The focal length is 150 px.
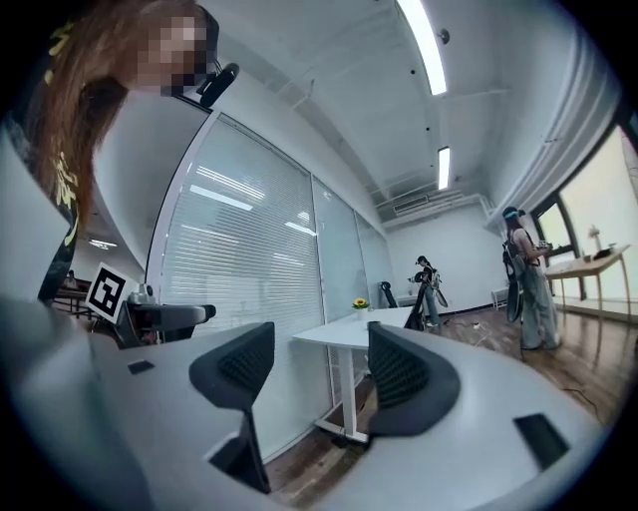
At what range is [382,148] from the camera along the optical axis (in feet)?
7.761

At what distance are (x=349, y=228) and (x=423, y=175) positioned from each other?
2.678m

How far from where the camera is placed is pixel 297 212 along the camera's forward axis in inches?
51.37

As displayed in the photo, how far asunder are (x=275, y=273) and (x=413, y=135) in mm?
3125

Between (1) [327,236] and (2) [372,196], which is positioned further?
(2) [372,196]

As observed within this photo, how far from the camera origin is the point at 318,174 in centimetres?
177.2

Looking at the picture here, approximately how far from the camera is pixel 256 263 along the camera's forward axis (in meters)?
0.868

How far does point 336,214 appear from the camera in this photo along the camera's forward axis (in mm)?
1917

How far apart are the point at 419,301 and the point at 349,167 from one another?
2.828 metres

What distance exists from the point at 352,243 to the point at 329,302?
1.034 meters

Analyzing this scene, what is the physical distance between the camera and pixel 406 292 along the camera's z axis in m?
3.694

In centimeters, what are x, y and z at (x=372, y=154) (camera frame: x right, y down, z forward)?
(101.0, -185.3, 252.0)

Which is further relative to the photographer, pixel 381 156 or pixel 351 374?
pixel 381 156

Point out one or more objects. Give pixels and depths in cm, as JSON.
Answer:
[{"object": "bench", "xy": [358, 328], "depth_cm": 92.8}]

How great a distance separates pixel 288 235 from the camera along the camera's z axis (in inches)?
45.13

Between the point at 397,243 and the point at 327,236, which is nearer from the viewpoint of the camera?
the point at 327,236

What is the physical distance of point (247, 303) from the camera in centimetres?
75.6

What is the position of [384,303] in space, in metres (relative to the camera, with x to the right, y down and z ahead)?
(1.266, 1.053, 2.727)
